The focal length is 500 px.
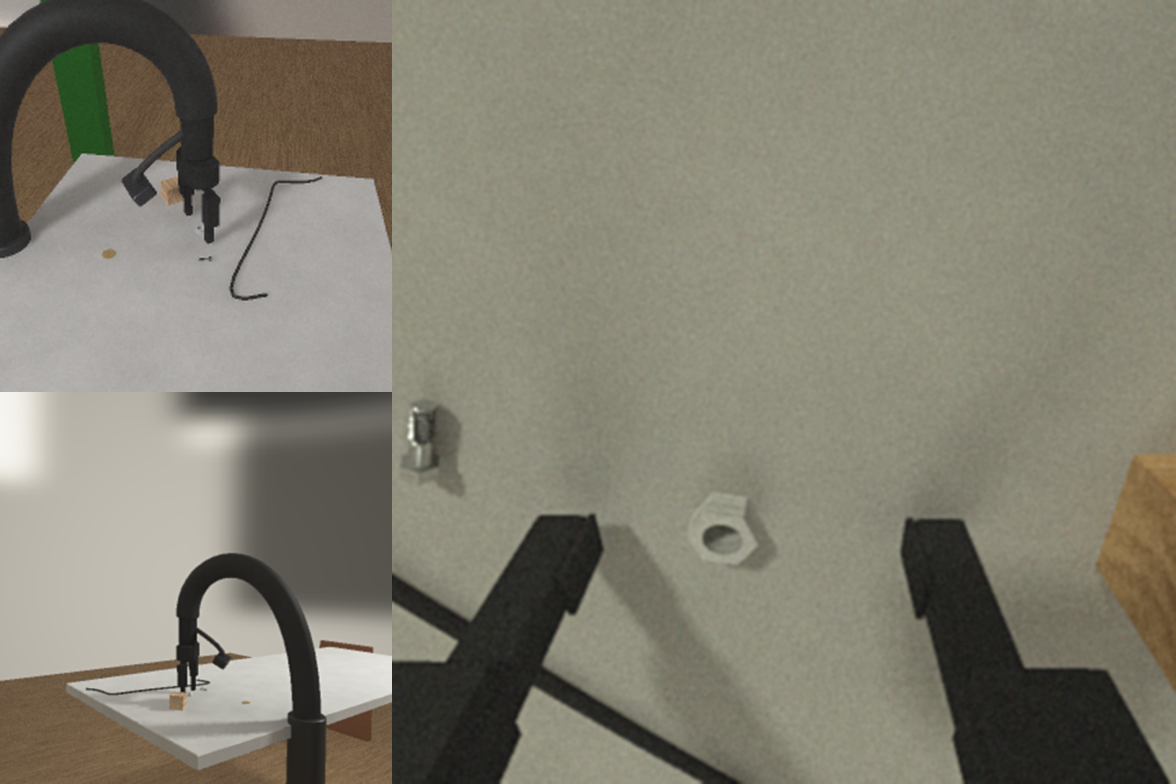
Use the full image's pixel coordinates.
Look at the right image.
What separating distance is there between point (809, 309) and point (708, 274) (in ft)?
0.07

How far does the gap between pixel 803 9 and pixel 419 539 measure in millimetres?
165

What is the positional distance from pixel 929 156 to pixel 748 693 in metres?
0.17

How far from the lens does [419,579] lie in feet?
0.51

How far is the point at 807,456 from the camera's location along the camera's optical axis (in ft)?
0.41

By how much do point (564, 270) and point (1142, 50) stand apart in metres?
0.11

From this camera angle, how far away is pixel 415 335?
116mm

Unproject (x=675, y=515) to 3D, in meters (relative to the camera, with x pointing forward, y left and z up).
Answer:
(0.137, 0.030, -0.033)

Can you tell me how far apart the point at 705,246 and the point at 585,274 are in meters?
0.03

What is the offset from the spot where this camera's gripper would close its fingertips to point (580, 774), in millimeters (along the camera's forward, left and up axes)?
(75, 74, -119)

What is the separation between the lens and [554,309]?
11.1 centimetres

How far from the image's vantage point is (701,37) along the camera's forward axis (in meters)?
0.09

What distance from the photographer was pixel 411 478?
12.6cm

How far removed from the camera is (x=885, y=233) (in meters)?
0.10

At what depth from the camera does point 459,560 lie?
15.0cm

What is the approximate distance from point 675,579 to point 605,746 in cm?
10.0

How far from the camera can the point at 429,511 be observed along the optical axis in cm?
14.2

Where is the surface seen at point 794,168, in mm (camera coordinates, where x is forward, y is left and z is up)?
(94, -2, 42)

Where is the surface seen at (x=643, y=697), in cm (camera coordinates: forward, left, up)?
(17.7, 4.9, -10.7)
